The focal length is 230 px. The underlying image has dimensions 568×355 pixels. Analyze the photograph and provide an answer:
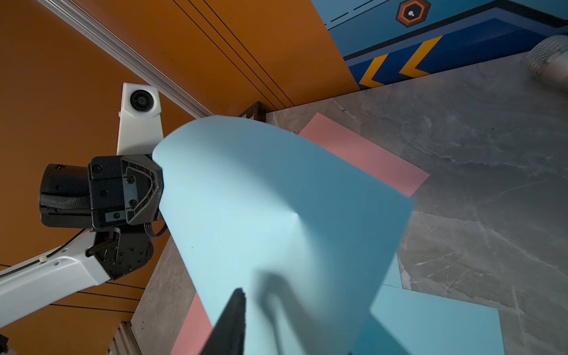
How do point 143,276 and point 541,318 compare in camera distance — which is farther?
point 143,276

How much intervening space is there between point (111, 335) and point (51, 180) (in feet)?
2.416

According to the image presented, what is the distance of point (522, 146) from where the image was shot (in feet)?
0.966

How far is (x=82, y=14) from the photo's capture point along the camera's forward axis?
60.5cm

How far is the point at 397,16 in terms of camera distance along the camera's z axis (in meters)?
0.371

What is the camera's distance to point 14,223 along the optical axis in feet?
1.814

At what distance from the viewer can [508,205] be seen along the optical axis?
28.0 centimetres

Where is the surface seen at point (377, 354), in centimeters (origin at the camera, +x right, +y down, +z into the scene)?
(2.5, 4.5, 6.4)

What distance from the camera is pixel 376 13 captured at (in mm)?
378

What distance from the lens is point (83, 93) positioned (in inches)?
25.19

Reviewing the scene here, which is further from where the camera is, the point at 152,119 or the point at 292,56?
the point at 292,56

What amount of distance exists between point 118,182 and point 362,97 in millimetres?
465

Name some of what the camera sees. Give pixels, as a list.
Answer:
- paper (273, 201)

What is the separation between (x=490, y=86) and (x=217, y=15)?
517mm

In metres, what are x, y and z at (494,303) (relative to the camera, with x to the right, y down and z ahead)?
(0.224, 0.125, 0.254)

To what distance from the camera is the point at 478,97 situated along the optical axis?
0.350 m

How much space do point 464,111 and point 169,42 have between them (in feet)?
2.278

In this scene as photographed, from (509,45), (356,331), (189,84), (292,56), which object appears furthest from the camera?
(189,84)
